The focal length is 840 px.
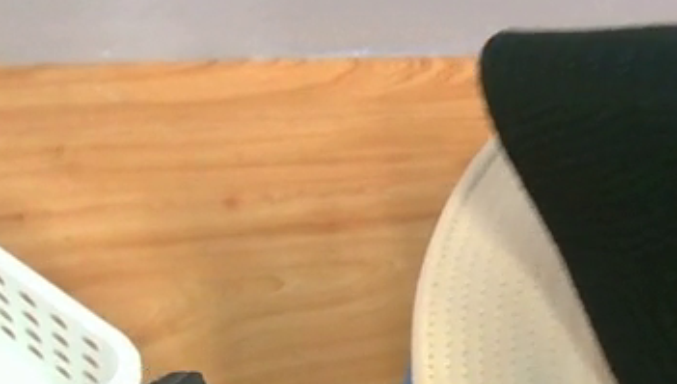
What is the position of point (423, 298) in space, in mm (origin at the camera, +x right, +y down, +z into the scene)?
(28, 35, 274)

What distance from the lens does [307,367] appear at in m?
0.41

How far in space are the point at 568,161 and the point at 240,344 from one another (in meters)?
0.24

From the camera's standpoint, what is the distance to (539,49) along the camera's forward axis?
0.692ft

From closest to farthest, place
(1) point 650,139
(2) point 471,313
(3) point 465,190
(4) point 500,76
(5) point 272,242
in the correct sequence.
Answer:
(1) point 650,139 < (4) point 500,76 < (2) point 471,313 < (3) point 465,190 < (5) point 272,242

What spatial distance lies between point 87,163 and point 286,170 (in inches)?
4.04

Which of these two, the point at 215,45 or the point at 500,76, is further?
the point at 215,45

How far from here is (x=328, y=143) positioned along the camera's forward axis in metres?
0.49

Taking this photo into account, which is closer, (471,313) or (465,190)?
(471,313)

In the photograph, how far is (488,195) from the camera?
28.6cm

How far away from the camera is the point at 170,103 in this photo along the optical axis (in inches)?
19.11

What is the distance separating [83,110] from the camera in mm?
470

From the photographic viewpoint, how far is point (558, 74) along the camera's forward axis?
0.675ft

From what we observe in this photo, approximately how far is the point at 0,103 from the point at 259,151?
0.13 m

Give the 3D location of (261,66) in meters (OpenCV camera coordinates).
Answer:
(-0.044, -0.072, 0.515)

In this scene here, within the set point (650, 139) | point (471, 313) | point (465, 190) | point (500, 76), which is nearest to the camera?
point (650, 139)

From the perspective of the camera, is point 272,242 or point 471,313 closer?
point 471,313

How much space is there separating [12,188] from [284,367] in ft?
0.53

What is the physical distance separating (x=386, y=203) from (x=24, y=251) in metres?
0.19

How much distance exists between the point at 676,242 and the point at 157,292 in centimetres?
28.4

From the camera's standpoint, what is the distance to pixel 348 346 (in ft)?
1.39

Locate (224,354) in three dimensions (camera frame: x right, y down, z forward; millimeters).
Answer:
(-54, 79, 408)

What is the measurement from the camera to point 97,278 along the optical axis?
1.369 ft
